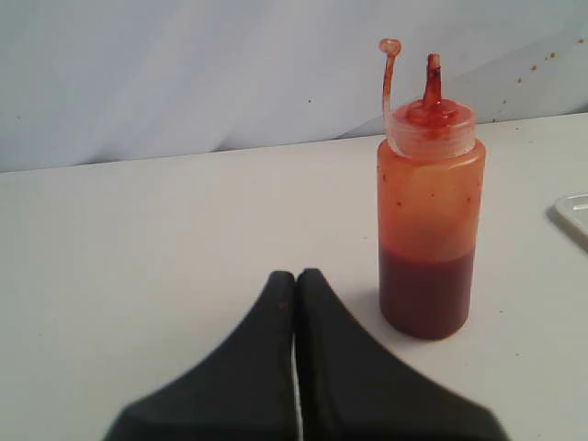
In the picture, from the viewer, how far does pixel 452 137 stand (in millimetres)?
283

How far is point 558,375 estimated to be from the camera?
31.3cm

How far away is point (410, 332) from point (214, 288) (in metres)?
0.19

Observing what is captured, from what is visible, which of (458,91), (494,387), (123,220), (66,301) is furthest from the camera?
(458,91)

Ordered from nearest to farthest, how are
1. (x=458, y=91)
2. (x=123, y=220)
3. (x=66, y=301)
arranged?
(x=66, y=301) → (x=123, y=220) → (x=458, y=91)

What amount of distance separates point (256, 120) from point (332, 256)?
334mm

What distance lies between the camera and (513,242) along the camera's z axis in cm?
44.7

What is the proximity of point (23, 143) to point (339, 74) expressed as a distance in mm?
515

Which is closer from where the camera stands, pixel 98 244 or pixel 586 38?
pixel 98 244

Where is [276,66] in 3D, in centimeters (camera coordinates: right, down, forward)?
(-2.4, -19.9, 67.3)

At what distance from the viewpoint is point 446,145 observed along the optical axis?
283 mm

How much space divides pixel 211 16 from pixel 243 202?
269 mm

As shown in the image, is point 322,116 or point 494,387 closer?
point 494,387

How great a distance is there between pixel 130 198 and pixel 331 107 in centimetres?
33.0

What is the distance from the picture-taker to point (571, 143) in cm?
61.9

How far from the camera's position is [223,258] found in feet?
1.56

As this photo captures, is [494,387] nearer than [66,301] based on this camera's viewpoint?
Yes

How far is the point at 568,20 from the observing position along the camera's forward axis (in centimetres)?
64.4

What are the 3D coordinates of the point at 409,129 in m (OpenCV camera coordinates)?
(0.074, -0.045, 0.287)

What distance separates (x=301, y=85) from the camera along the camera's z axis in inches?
27.15

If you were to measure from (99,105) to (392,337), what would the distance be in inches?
22.40

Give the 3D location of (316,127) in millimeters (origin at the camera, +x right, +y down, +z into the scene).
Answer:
(39, -118, 727)

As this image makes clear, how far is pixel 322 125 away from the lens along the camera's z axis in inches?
28.60
